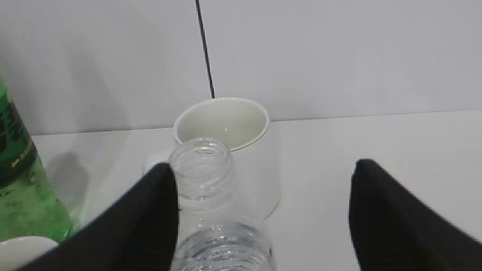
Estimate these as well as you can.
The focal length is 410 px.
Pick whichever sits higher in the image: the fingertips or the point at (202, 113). In the image, the point at (202, 113) appears higher than the fingertips.
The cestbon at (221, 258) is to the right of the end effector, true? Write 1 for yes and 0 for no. 0
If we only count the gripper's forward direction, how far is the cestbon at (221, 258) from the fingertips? It's 4.3 cm.
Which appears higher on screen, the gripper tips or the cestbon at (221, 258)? The gripper tips are higher in the image.
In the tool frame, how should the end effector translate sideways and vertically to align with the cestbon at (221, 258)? The gripper should go 1.9 cm left and 6.6 cm down.
